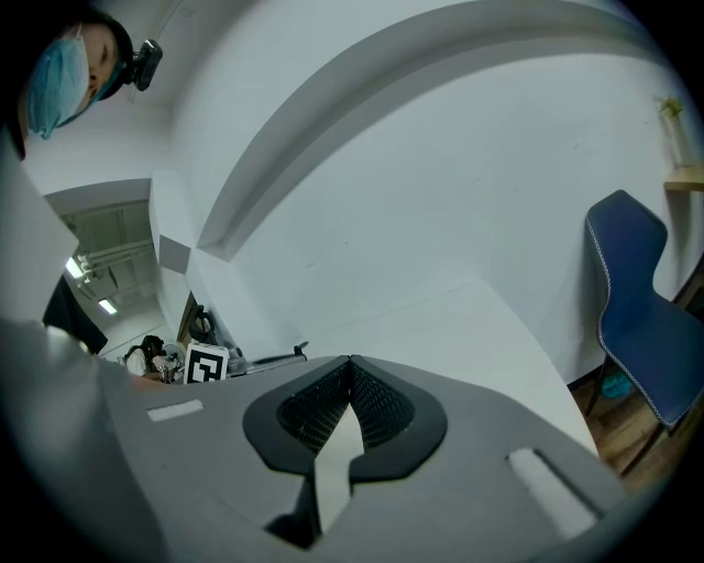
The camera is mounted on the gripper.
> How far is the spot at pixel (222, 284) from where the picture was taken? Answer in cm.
Around 81.2 centimetres.
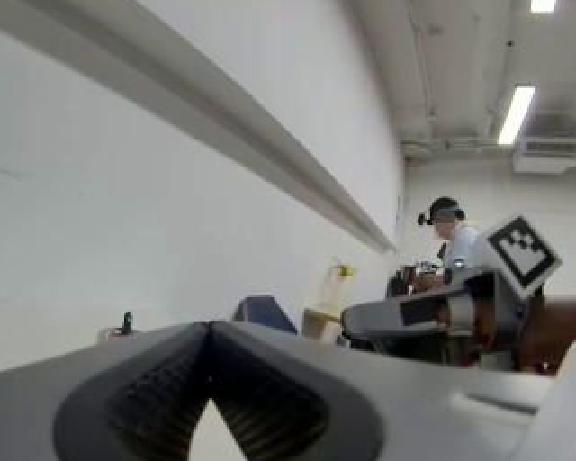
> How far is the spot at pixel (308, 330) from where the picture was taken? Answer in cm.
Around 183.8 centimetres.
